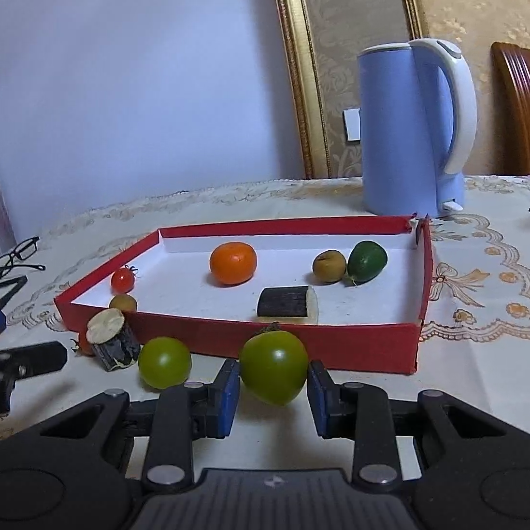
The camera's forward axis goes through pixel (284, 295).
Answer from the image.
Determine the vector, in metres, from the camera's origin to the orange mandarin, with components along x right, y down, z forward.
[-0.036, -0.017, 0.326]
where is the blue electric kettle relative to the camera? answer as x, y, z in metres, using x right, y down, z forward.
[0.175, -0.188, 0.392]
